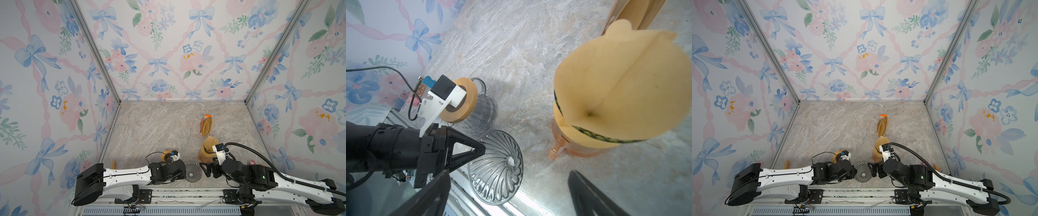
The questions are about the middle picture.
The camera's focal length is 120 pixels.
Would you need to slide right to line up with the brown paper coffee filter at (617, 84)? yep
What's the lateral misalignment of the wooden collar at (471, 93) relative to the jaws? It comes to 7.8 cm left.
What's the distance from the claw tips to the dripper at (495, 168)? It's 16.8 cm.
